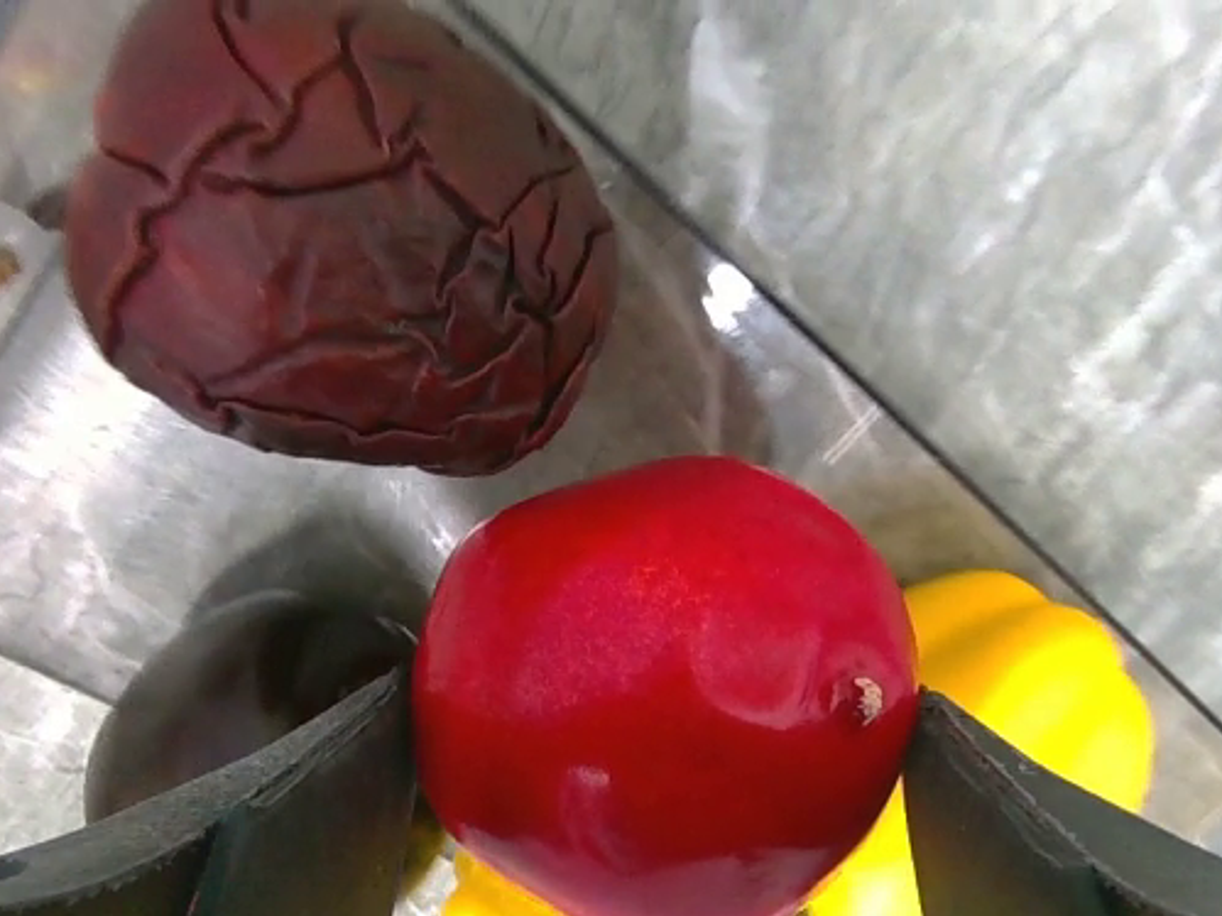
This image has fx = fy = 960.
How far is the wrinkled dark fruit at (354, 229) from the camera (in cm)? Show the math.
Real size ≈ 6.5 cm
Edge pixels: (67, 192), (618, 263)
Apparent size = √((618 - 67)² + (263 - 192)²) = 556 px
Depth = focal length × real size / apparent size = 960 × 6.5 / 556 = 11.2 cm
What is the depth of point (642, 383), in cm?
18.8
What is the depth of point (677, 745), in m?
0.114
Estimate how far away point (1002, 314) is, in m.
0.194
